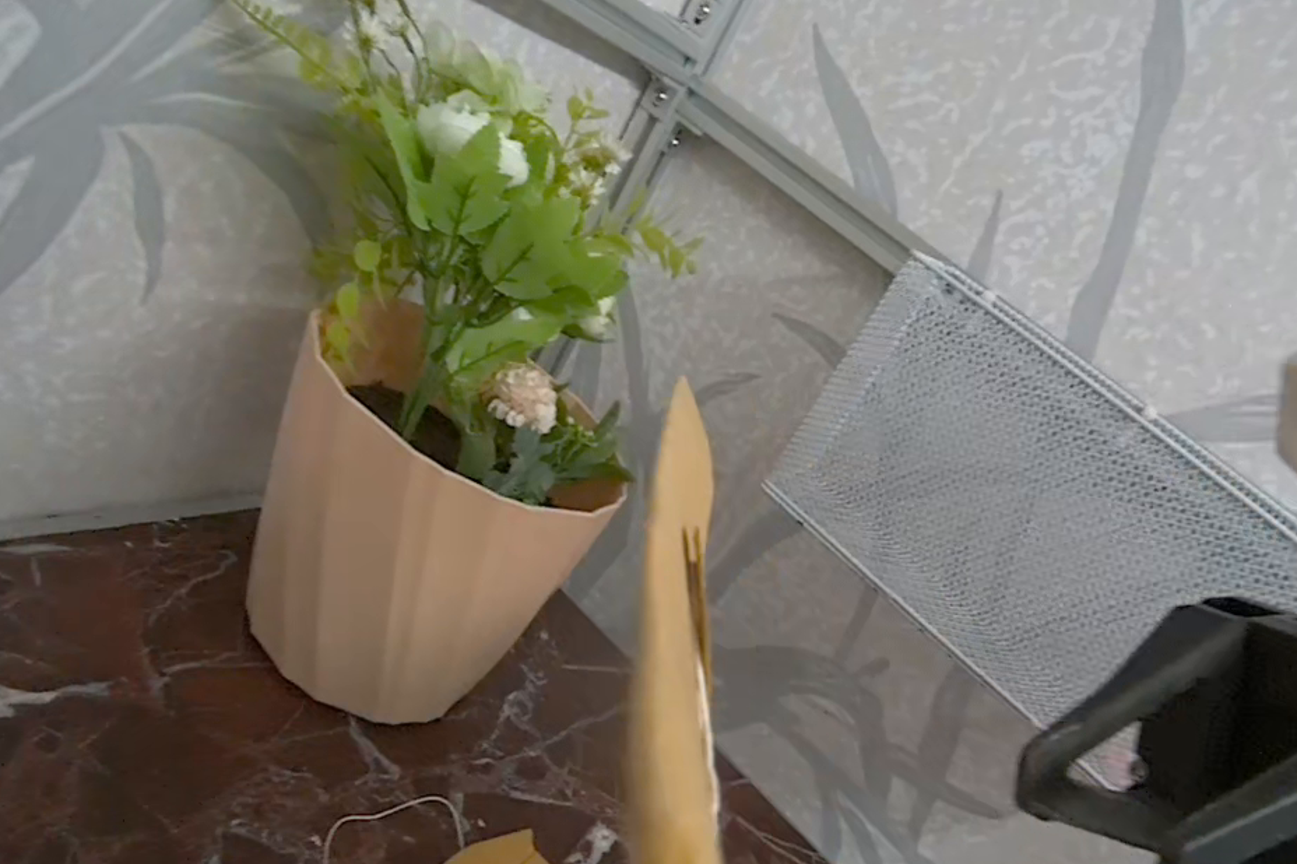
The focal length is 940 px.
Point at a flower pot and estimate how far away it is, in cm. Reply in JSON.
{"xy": [404, 572], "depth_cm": 50.1}
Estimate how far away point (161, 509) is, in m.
0.62
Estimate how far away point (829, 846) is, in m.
0.81
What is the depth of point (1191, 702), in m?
0.25
